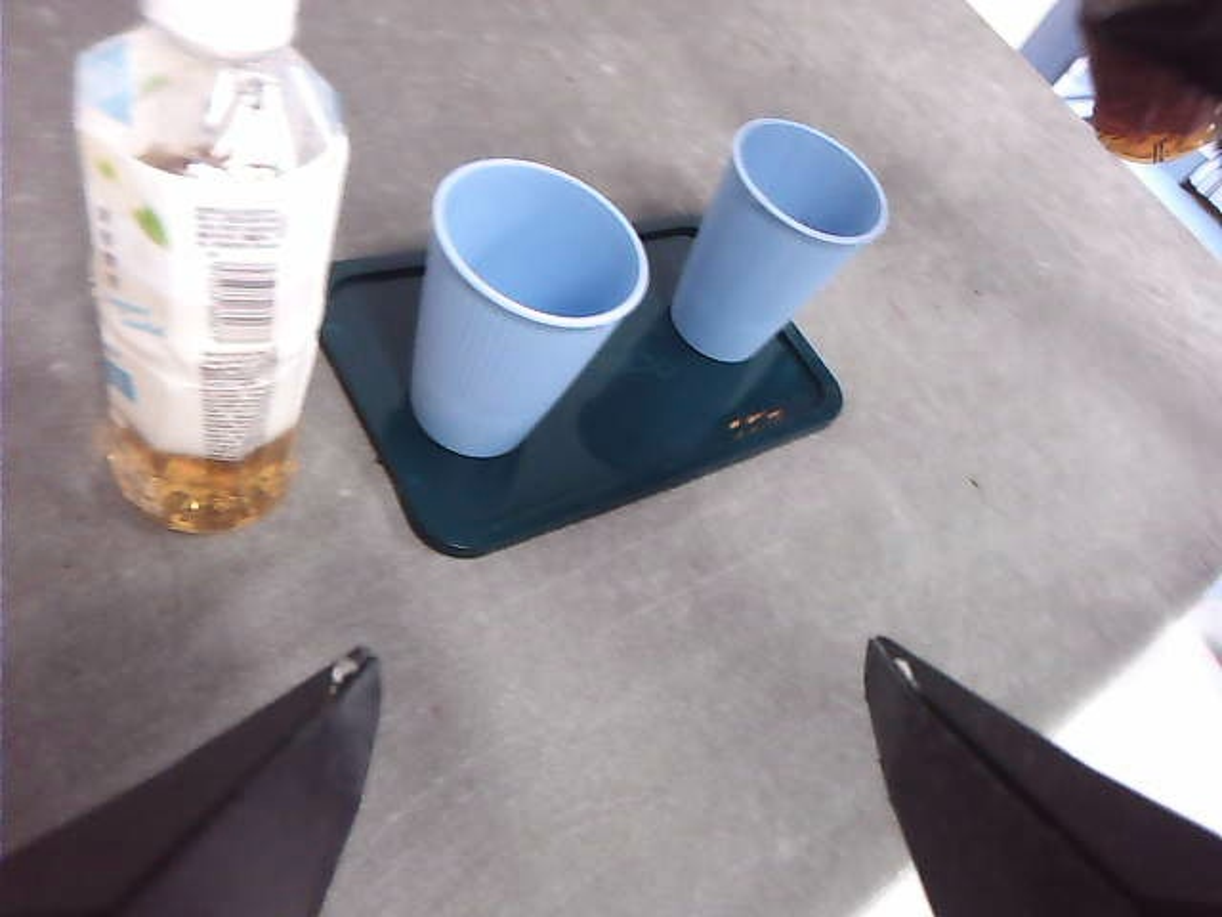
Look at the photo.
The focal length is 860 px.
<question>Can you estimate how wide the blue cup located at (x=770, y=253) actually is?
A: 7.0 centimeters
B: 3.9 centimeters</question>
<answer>A</answer>
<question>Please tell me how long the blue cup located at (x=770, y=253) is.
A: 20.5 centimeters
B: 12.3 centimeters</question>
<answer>B</answer>
